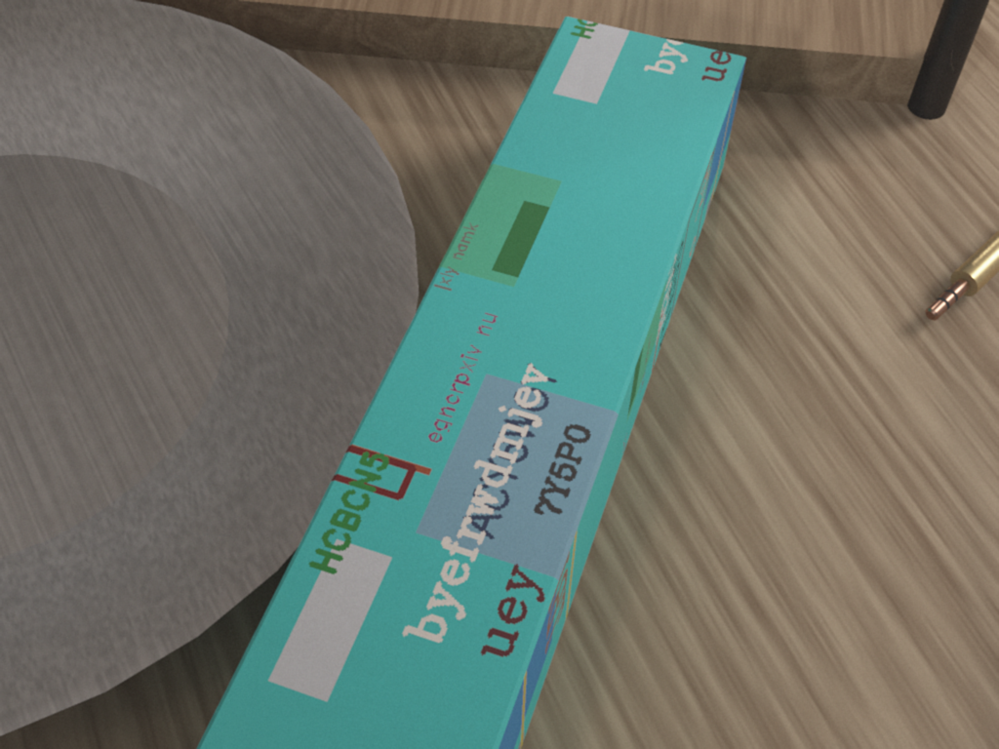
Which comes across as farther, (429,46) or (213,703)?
(429,46)

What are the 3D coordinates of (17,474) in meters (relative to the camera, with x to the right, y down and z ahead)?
(-0.103, 0.021, 0.261)

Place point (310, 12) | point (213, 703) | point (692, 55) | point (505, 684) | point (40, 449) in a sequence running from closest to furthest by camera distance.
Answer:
point (505, 684)
point (213, 703)
point (40, 449)
point (692, 55)
point (310, 12)

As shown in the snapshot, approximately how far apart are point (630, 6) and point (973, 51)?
100 millimetres

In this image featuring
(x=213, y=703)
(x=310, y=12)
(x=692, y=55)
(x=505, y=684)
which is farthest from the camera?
(x=310, y=12)

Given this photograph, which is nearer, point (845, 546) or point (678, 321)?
point (845, 546)

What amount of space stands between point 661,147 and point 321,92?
91 millimetres

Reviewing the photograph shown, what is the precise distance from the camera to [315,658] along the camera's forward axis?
201 mm

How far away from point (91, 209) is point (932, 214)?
0.212 m

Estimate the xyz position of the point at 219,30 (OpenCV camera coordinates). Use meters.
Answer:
(-0.073, -0.090, 0.320)

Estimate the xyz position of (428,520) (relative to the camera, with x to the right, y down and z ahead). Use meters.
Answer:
(-0.013, 0.026, 0.216)

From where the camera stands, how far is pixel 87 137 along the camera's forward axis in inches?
12.47

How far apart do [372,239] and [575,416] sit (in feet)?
0.257

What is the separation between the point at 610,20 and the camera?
1.083 ft

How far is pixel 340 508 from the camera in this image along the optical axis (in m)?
0.218

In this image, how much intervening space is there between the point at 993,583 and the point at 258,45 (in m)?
0.219

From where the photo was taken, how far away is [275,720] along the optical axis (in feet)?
0.641

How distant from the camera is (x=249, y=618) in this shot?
24.6 cm

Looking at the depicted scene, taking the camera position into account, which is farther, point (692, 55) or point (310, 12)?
point (310, 12)

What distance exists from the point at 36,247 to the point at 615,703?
17.6 centimetres

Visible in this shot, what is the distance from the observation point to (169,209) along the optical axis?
30.5cm

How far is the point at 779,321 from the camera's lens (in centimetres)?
29.0

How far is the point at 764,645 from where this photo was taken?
243 millimetres
